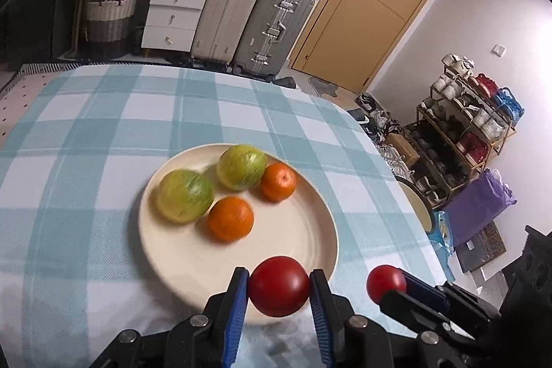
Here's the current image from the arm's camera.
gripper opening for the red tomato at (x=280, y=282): 31 millimeters
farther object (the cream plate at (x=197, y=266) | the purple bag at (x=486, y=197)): The purple bag
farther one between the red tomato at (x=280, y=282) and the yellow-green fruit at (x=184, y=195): The yellow-green fruit
